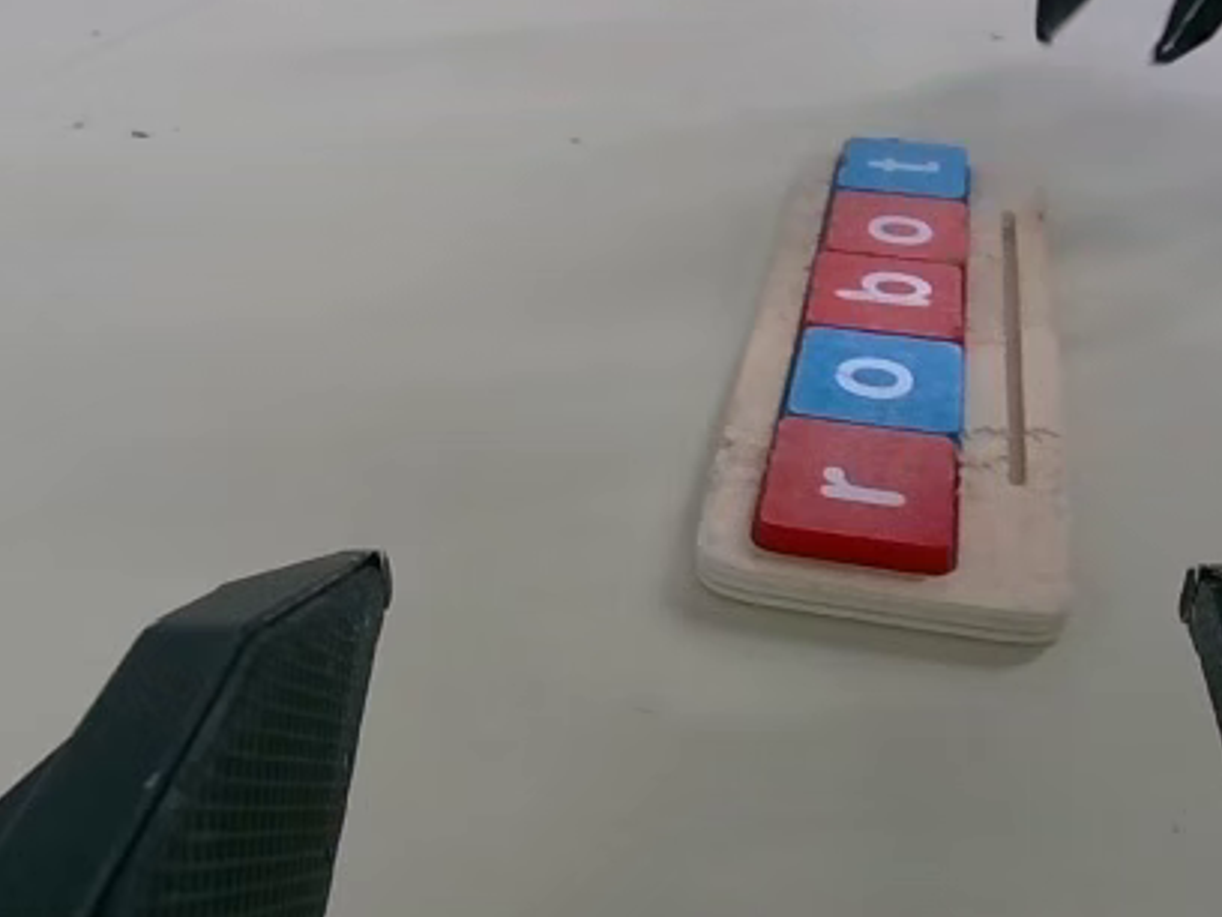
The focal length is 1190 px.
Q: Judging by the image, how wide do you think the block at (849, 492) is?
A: Looks like 1.3 in.
